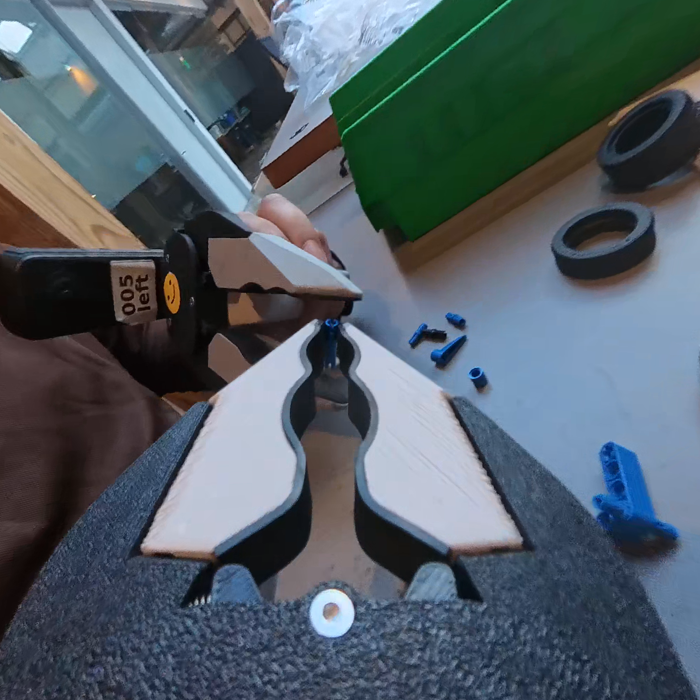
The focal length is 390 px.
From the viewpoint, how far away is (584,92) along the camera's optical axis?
275 mm

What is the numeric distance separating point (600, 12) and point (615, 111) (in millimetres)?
66

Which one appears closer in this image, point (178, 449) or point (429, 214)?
point (178, 449)

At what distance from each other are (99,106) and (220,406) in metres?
4.89

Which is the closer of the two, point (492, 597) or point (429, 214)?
point (492, 597)

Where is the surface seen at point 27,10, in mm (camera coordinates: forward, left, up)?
(3194, 2655, 2767)

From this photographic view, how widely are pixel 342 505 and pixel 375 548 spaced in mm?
131

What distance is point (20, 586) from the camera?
19.8 centimetres

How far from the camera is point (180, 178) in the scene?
4217 mm

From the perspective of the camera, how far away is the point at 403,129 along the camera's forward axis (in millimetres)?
271

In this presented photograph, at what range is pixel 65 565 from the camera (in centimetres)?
5.8

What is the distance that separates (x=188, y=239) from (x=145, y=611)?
199mm

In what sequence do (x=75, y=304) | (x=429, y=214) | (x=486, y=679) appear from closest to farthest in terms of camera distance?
(x=486, y=679) < (x=75, y=304) < (x=429, y=214)

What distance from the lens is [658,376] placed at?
0.506 feet

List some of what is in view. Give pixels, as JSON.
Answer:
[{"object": "small blue pin", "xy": [330, 338]}]

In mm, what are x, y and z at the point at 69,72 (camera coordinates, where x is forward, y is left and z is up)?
(3516, 2551, 2492)

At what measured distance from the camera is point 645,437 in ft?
0.47

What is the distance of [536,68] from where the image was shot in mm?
260
